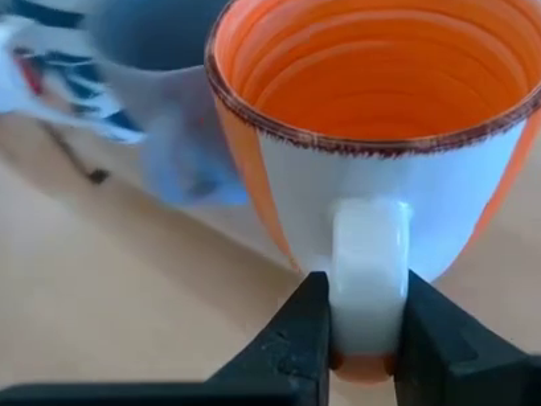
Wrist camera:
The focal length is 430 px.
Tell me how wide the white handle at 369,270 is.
1.6 cm

